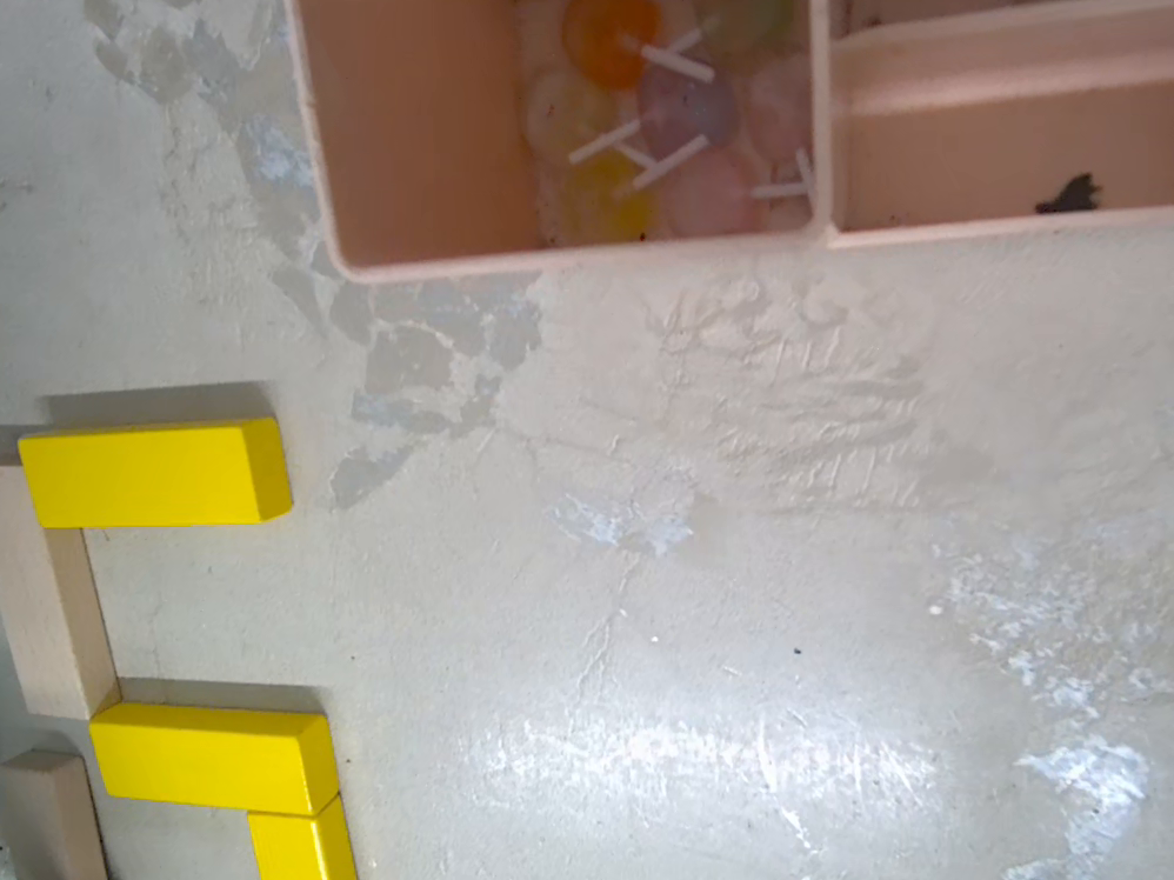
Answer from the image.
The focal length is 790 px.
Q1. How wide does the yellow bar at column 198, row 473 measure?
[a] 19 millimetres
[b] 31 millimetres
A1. b

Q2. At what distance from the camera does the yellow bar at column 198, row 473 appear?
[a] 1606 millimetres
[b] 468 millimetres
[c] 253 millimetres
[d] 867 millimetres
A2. c

